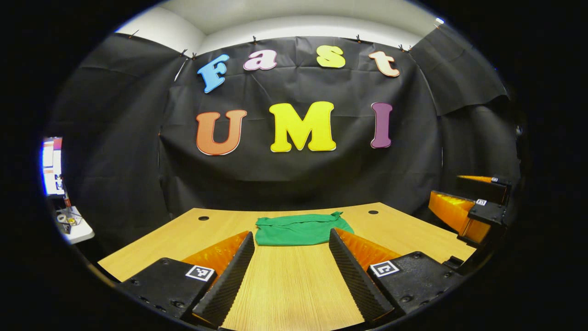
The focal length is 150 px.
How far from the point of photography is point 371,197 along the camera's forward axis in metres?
0.810

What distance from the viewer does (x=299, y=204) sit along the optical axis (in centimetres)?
82.7

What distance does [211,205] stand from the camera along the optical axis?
79.9cm
